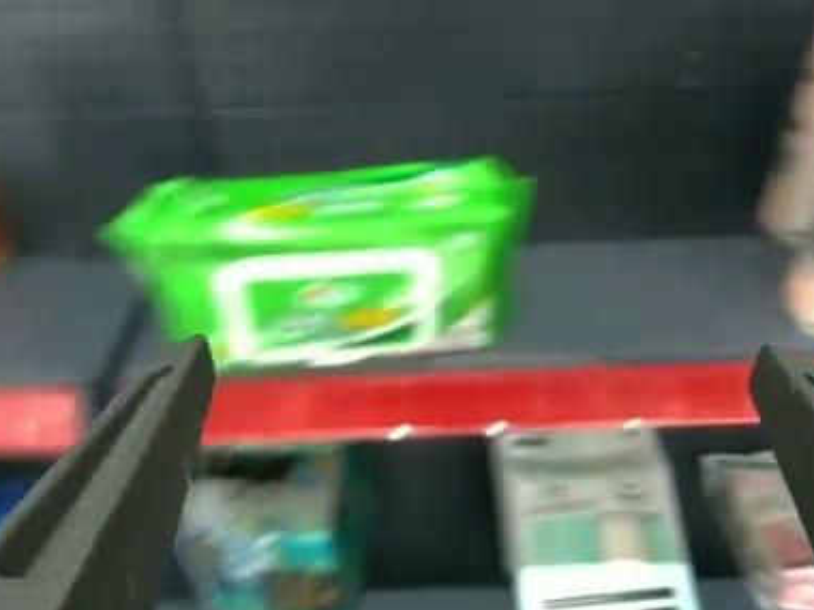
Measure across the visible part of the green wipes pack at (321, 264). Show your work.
Real span: about 11.3 cm
Edges: (315, 173), (329, 367)
Span in pixels = sqrt((329 - 315)^2 + (367 - 173)^2) = 195 px
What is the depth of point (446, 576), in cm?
77.2
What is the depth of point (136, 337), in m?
0.459
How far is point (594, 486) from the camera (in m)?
0.730
